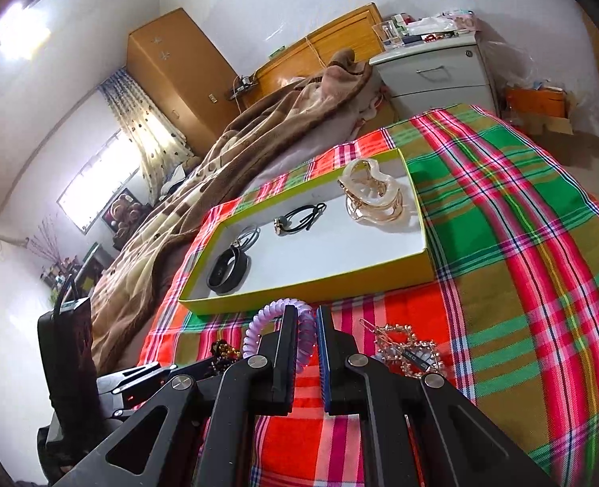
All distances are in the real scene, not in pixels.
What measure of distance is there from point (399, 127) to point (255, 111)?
4.065 feet

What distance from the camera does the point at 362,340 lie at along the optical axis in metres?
0.154

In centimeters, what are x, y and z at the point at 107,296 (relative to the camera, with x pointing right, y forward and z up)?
(-92.5, 89.9, -24.3)

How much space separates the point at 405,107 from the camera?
0.738 m

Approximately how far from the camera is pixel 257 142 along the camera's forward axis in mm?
671

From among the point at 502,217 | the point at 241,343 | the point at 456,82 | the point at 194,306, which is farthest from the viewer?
the point at 456,82

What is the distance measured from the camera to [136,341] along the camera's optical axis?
48.1 cm

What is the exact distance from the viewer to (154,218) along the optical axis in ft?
3.979

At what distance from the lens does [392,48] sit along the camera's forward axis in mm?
614

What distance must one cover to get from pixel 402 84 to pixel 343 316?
2.781 feet

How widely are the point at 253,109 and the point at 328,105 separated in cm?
81.0

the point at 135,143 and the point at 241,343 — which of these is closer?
the point at 241,343

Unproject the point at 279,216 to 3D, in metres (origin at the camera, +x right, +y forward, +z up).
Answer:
(-0.028, 0.334, 0.037)

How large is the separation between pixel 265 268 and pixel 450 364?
0.206 m

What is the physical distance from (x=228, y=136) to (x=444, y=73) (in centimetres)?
119.2

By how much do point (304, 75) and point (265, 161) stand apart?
3.611 feet

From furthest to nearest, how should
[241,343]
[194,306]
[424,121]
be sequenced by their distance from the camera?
1. [424,121]
2. [194,306]
3. [241,343]

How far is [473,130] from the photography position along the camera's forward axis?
0.751ft

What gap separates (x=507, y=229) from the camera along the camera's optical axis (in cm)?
13.5

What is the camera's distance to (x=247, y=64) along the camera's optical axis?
162.8 cm

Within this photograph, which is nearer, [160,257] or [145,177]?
[160,257]

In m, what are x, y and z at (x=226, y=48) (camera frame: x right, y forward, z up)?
(-0.644, 1.589, 1.709)
